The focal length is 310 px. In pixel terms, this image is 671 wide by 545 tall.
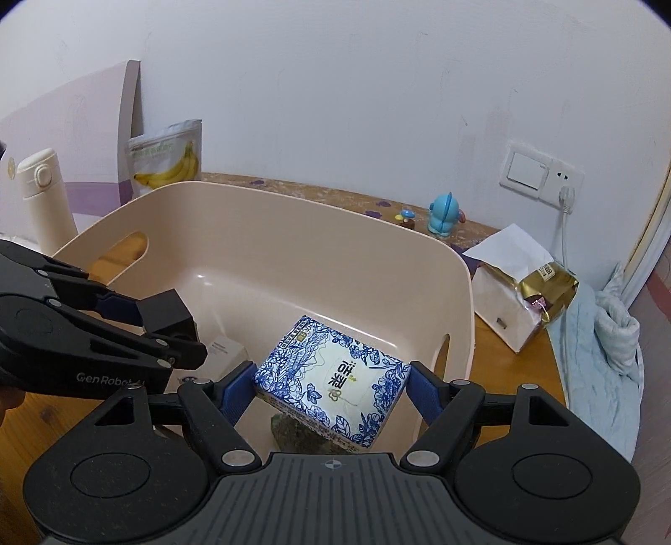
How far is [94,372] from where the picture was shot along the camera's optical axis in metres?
0.09

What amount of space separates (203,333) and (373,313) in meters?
0.17

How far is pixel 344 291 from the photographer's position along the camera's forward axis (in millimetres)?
292

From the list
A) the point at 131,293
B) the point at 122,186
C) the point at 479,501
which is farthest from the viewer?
the point at 122,186

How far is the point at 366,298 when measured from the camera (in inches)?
11.26

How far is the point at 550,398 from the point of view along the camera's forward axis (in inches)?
2.92

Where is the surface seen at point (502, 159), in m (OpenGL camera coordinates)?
(0.300, 0.241, -0.465)

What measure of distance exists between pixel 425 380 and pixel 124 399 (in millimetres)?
105

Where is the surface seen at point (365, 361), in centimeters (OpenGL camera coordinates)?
(1.3, -2.8, -13.2)

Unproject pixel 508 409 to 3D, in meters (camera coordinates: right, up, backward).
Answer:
(0.053, -0.035, -0.080)

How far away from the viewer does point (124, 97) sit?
1.541ft

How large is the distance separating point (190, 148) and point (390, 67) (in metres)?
0.35

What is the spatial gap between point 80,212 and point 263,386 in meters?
0.87

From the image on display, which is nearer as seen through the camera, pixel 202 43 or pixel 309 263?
pixel 309 263

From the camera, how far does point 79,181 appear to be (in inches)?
22.62

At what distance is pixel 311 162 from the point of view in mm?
561

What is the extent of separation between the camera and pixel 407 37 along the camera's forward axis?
1.222 feet

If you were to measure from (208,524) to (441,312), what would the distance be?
0.723ft

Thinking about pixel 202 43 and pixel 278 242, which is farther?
pixel 202 43

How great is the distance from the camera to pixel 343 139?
520 millimetres

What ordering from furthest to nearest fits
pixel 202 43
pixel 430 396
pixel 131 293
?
pixel 202 43, pixel 131 293, pixel 430 396

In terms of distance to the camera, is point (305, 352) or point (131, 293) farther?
point (131, 293)

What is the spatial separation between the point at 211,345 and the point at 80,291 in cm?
13.0
